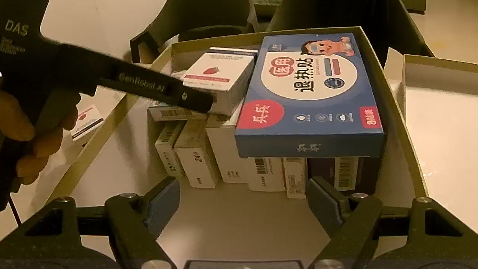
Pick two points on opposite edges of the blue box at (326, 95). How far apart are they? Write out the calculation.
Real span ~ 10.5 cm
Edges: (246, 95), (373, 95)
Apparent span = 373 - 246 = 127 px
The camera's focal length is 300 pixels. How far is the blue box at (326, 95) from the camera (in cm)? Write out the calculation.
Distance = focal length * real span / apparent span = 300 * 10.5 / 127 = 24.8 cm
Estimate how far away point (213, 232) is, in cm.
26.7
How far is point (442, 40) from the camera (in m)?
2.041
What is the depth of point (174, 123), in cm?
32.9
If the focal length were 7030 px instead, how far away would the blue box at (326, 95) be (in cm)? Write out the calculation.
Distance = focal length * real span / apparent span = 7030 * 10.5 / 127 = 581.2 cm
